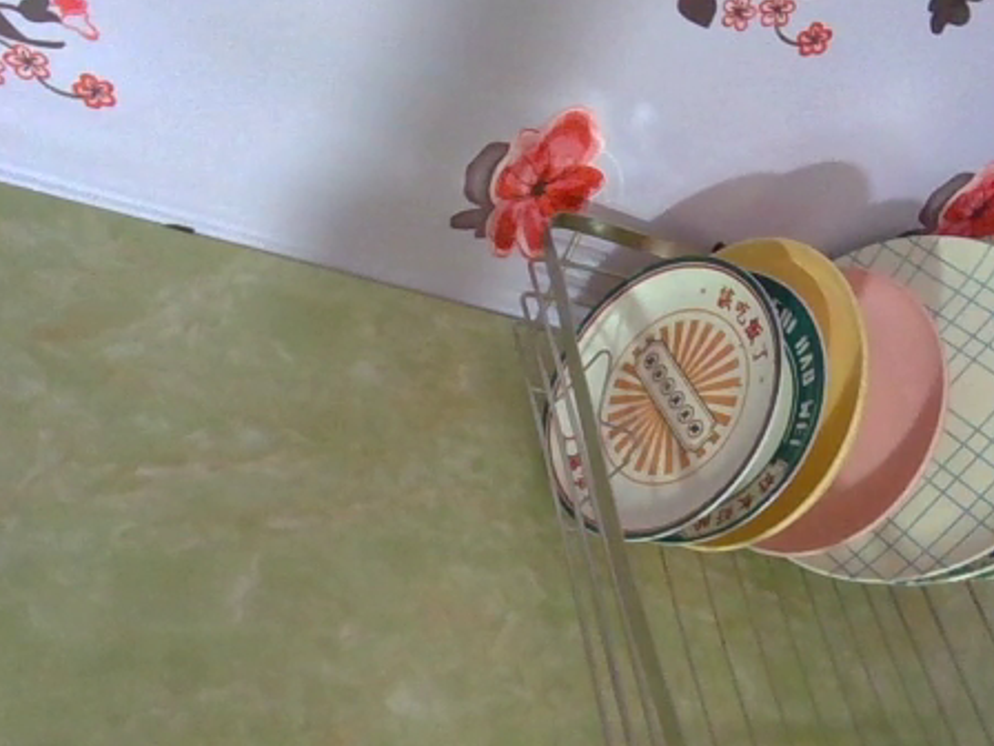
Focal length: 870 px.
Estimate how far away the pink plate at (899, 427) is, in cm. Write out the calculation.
Actual size ≈ 16.7 cm
Opposite edges: (829, 547), (910, 293)
Apparent size = √((910 − 829)² + (547 − 293)²) = 267 px
Distance = focal length × actual size / apparent size = 870 × 16.7 / 267 = 54.4 cm
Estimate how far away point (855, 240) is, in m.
0.657
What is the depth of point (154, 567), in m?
0.423
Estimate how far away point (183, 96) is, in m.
0.484
